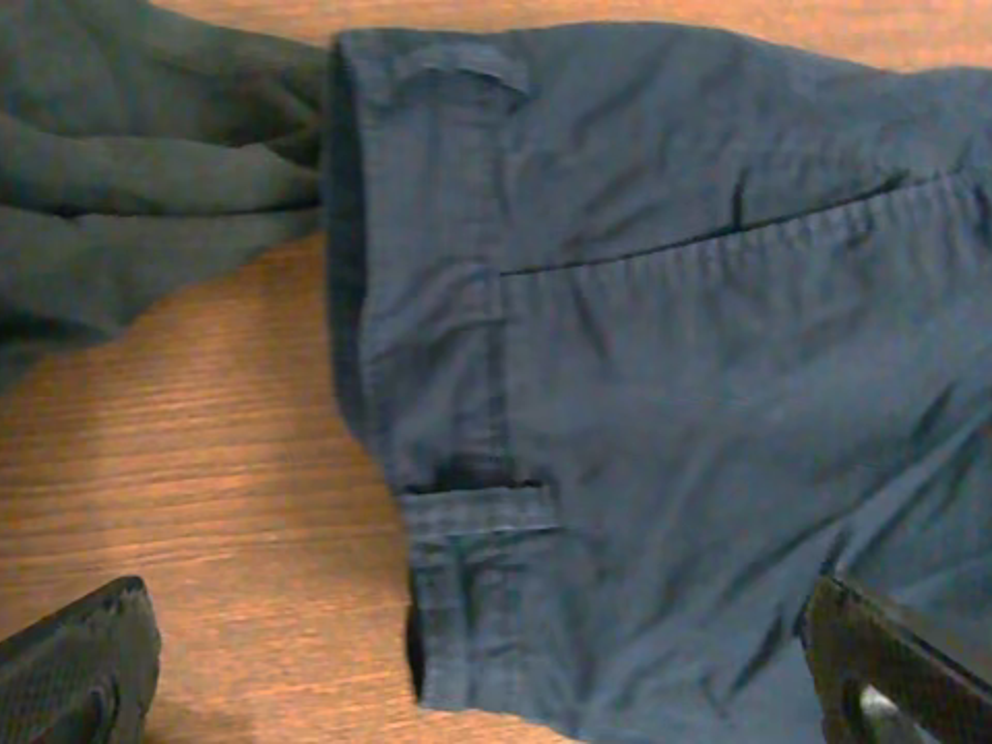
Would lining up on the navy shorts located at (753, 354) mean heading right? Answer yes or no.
Yes
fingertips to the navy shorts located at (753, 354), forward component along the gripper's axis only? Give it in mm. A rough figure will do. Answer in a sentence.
Only counting the approach direction, the navy shorts located at (753, 354) are forward of the fingertip plane by 123 millimeters.
